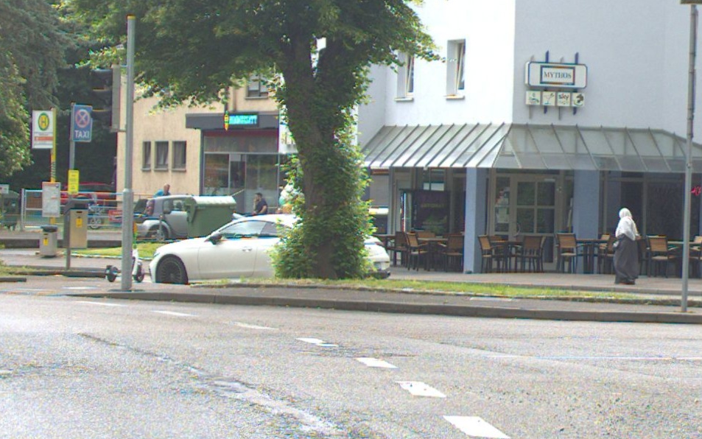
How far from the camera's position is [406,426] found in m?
16.1

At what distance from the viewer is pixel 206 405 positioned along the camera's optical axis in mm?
17370

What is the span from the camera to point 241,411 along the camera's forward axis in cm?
1685

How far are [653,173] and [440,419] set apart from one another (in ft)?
162

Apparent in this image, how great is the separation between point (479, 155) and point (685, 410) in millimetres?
39080

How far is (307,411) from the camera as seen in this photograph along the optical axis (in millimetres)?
17023

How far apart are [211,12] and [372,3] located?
2511 millimetres

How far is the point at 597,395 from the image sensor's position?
749 inches

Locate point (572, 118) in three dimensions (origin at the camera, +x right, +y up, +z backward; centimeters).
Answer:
(499, 225, -5664)

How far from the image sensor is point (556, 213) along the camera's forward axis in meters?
60.9

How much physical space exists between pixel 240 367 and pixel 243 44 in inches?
697

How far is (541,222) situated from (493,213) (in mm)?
3388

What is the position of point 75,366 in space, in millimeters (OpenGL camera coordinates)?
(-2262, -1200, -20877)

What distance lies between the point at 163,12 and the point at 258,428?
24116 millimetres

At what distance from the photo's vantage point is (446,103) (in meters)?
60.5

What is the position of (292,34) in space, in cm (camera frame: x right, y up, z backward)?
(-89, 279, -3838)

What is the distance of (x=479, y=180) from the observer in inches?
2495

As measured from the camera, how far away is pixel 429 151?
5983cm
